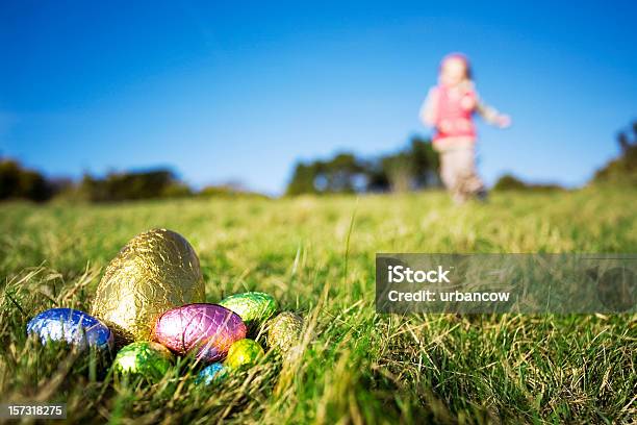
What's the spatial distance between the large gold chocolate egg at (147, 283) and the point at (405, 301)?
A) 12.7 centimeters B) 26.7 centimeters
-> B
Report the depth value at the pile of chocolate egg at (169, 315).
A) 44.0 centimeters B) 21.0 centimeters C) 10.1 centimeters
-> A
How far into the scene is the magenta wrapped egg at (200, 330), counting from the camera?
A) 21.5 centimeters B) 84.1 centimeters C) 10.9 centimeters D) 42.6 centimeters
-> D
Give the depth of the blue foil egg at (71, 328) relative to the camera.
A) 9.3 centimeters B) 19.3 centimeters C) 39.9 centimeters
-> C
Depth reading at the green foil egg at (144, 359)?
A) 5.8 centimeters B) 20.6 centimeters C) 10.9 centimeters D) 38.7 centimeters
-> D
